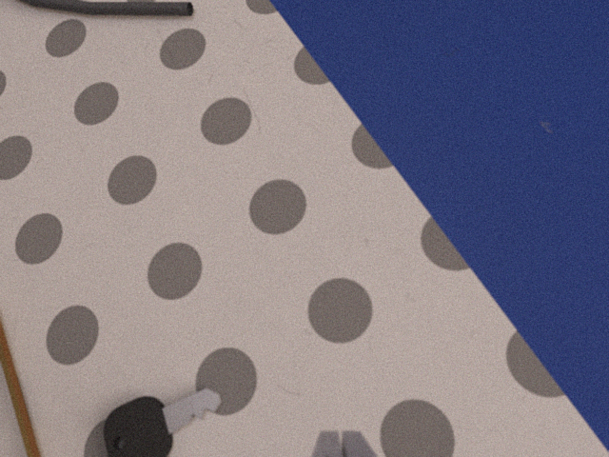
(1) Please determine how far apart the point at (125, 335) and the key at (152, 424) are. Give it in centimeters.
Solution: Around 3.4 cm.
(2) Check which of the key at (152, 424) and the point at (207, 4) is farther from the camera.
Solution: The point at (207, 4) is farther.
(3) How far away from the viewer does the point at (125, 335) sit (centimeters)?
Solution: I'd say 17.9 cm.
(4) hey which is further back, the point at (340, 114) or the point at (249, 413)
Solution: Farther: the point at (340, 114)
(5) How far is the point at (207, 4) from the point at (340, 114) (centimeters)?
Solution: I'd say 8.8 cm.
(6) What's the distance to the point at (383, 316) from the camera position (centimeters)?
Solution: 16.1 cm.
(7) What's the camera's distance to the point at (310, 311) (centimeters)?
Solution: The camera is 16.7 cm from the point at (310, 311).
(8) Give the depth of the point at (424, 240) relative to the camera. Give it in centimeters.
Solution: I'd say 16.6 cm.
